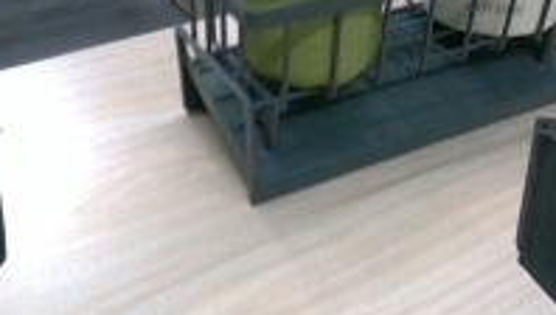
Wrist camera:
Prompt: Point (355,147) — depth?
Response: Point (355,147) lies at roughly 12.7 inches from the camera.

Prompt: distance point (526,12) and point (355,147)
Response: A straight line from point (526,12) to point (355,147) would be 4.8 inches long.

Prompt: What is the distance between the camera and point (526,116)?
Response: From the lens, point (526,116) is about 14.7 inches away.

